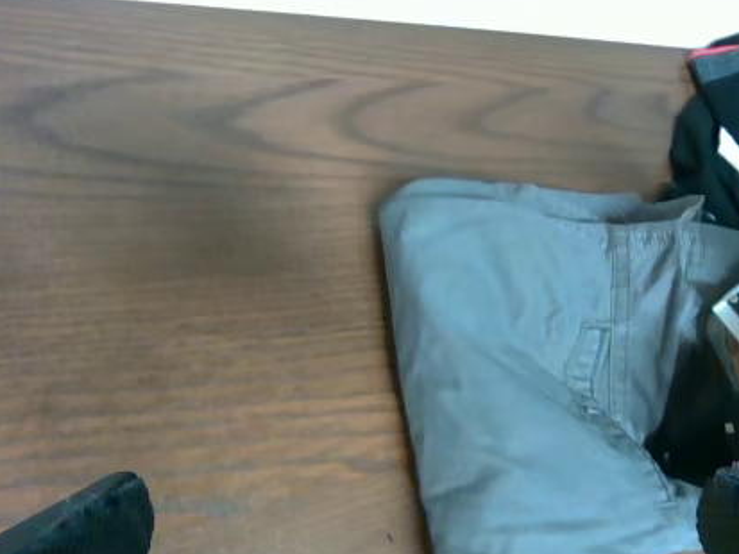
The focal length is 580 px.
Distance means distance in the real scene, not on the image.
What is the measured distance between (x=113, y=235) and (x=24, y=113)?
0.313ft

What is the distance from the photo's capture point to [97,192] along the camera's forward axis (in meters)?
0.366

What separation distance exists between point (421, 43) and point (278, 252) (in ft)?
0.781

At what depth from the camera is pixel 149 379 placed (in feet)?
1.080

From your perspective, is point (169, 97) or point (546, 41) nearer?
point (169, 97)

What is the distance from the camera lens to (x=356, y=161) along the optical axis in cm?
42.8

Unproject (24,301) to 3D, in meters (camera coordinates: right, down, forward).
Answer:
(-0.184, 0.013, 0.329)

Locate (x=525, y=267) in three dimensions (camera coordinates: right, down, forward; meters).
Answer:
(0.102, -0.006, 0.373)

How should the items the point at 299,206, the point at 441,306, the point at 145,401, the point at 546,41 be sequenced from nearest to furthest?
the point at 145,401 → the point at 441,306 → the point at 299,206 → the point at 546,41

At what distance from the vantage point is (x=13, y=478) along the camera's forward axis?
29.4cm

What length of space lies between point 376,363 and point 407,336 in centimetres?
3.3

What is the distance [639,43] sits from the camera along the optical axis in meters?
0.592

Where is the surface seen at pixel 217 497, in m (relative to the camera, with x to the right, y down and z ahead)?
(-0.080, 0.117, 0.313)

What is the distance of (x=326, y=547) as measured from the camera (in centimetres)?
31.6

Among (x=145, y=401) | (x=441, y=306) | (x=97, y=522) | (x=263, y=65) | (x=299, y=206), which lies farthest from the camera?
(x=263, y=65)

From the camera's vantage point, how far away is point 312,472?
0.331 m

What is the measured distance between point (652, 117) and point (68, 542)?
1.961 ft

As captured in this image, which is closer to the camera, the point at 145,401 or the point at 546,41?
the point at 145,401

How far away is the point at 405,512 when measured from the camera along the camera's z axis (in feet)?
1.098

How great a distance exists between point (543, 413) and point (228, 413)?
17.9cm

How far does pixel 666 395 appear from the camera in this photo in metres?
0.362

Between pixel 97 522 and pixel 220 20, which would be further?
pixel 220 20

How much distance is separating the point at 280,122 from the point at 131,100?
95mm
